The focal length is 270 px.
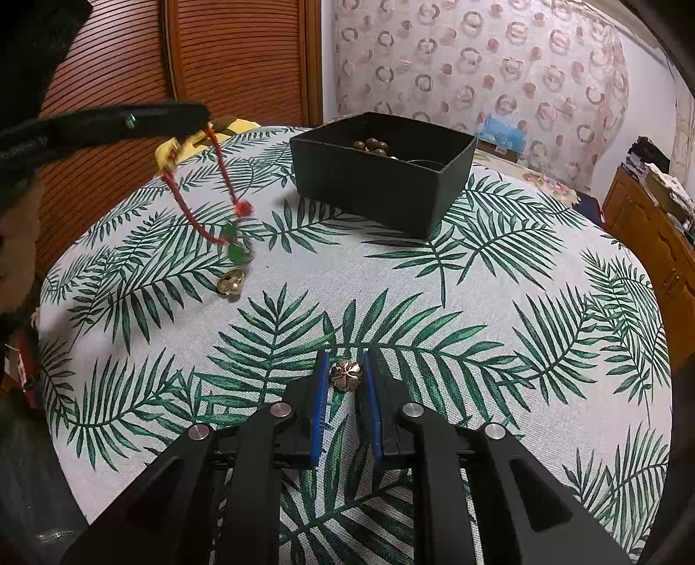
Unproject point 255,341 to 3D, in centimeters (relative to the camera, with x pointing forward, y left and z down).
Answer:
(13.9, 4.9, 2.6)

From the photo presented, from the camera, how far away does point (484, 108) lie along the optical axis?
1403 mm

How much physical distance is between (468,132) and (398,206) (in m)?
2.025

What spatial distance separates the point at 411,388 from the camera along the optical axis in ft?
0.396

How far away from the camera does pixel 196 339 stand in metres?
0.139

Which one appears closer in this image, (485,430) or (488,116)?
(485,430)

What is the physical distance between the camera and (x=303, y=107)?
1.135 metres

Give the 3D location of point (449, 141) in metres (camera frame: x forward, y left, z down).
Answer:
(0.226, -0.105, -0.154)

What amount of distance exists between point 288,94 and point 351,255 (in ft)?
4.171

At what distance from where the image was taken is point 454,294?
0.515 feet

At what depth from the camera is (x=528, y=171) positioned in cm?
98.5

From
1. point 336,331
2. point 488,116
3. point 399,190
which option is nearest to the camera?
point 336,331

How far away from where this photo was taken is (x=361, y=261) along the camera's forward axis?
0.578ft

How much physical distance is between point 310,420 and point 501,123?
2.150 m

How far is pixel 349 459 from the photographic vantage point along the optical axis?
10.0cm

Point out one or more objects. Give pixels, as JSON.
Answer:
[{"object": "red cord bracelet", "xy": [191, 217]}, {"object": "gold ring", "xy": [230, 283]}]

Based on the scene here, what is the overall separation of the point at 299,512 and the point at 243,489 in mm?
61

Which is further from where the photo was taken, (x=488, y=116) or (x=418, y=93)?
(x=418, y=93)
